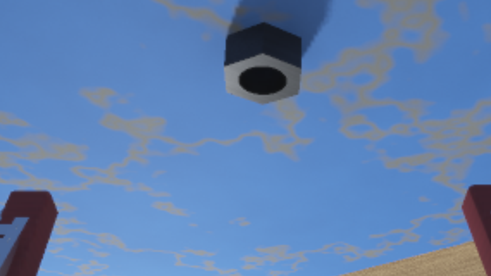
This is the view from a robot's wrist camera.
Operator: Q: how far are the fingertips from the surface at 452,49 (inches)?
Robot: 2.7 in
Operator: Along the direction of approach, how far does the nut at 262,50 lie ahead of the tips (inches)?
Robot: 1.5 in
